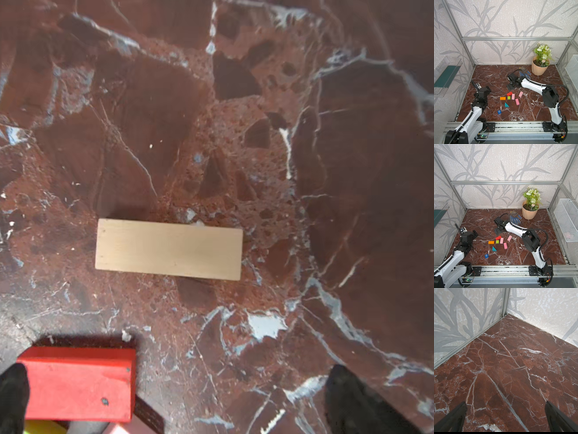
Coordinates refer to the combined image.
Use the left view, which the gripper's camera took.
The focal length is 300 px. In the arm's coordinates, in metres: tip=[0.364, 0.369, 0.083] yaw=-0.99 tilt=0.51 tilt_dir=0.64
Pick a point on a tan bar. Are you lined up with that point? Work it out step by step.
Tan bar: pixel (169, 249)
Where the gripper would land: (175, 310)
Gap right in the image ≈ -0.003 m
Gap up in the image ≈ 0.033 m
Image right, in the arm's axes = (cos(yaw), sin(yaw)) = (cos(-0.99), sin(-0.99)) = (0.549, -0.836)
Image up, in the arm's axes = (-sin(yaw), cos(yaw)) = (0.836, 0.549)
Move = gap right × image right + gap up × image up = -0.003 × (0.549, -0.836) + 0.033 × (0.836, 0.549) = (0.026, 0.021) m
New position = tip + move = (0.364, 0.369) + (0.026, 0.021) = (0.390, 0.390) m
Length of the move = √(0.026² + 0.021²) = 0.033 m
Lined up (within 0.02 m)? 0.033 ≥ 0.02, so no
